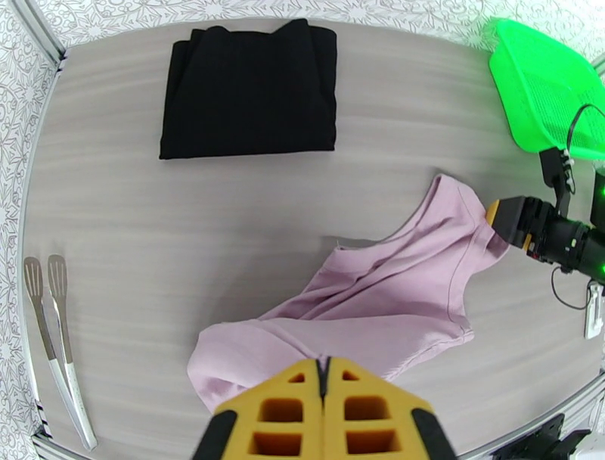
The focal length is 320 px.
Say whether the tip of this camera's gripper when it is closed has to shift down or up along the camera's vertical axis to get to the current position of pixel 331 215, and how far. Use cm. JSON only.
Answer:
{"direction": "up", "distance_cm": 5.6}

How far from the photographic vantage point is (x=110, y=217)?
13.54 inches

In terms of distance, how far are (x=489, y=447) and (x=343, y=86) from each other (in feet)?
2.062

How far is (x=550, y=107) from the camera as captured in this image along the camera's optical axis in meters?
0.497

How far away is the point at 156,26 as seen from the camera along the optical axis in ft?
1.338

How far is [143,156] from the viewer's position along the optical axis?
365mm

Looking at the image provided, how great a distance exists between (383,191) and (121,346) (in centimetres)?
39.6

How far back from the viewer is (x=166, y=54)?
0.399 metres

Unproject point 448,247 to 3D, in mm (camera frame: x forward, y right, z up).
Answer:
(401, 181, -34)

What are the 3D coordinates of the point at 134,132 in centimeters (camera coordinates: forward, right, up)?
(36.9, -24.6, 12.1)

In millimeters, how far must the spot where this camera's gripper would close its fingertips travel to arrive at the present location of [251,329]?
217

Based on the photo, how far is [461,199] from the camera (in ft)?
1.352

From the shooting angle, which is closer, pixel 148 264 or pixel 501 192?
pixel 148 264

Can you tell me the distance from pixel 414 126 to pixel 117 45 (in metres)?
0.512

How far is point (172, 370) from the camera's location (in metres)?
0.322

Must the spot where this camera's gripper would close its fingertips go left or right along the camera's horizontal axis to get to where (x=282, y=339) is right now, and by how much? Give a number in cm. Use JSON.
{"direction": "left", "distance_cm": 3.3}

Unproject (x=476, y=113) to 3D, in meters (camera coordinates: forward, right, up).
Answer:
(0.460, 0.274, 0.181)

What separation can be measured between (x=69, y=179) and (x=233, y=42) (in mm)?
305

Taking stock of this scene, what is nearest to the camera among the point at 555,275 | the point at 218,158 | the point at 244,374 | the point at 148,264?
the point at 244,374

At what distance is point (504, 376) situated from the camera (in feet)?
1.251

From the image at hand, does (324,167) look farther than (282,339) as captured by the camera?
Yes

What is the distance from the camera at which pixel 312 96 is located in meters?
0.377

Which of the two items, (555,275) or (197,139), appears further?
(555,275)

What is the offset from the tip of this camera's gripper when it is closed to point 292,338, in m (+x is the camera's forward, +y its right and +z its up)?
(0.200, -0.024, -0.064)

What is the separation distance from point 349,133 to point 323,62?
0.111 metres

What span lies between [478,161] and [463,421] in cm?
40.2

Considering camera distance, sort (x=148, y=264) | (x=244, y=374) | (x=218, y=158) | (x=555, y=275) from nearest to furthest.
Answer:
(x=244, y=374), (x=148, y=264), (x=218, y=158), (x=555, y=275)
